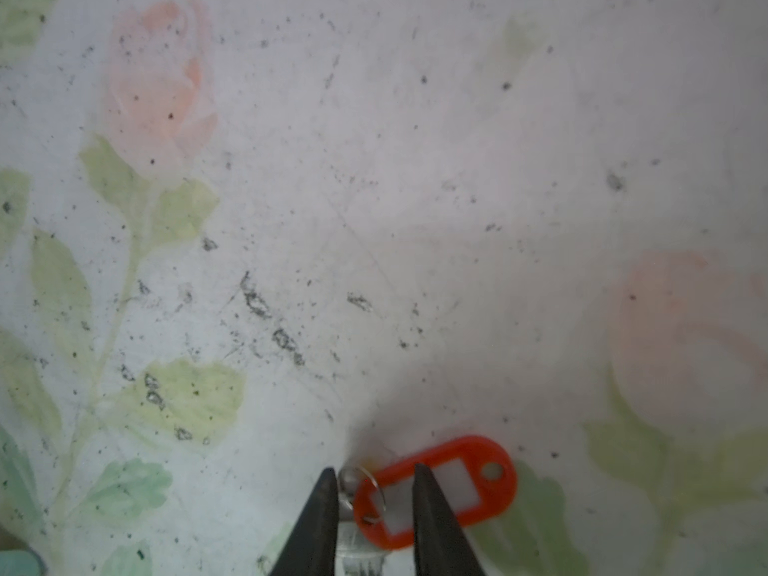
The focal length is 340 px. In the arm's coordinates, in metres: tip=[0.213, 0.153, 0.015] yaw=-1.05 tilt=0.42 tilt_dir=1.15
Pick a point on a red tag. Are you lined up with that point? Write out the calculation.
Red tag: at (471, 465)
Spot straight below the gripper: (375, 470)
Error right in the image ≈ 0.028 m
Error up in the image ≈ 0.006 m
Image right, in the arm's axes = (cos(yaw), sin(yaw)) = (cos(-1.05), sin(-1.05)) = (0.498, -0.867)
Image up, in the arm's axes = (-sin(yaw), cos(yaw)) = (0.867, 0.498)
Move = error right × image right + error up × image up = 0.028 × (0.498, -0.867) + 0.006 × (0.867, 0.498) = (0.019, -0.021) m
New position = tip + move = (0.213, 0.153) + (0.019, -0.021) = (0.232, 0.132) m
Length of the move = √(0.019² + (-0.021)²) = 0.028 m
Lined up (within 0.02 m)? 0.028 ≥ 0.02, so no
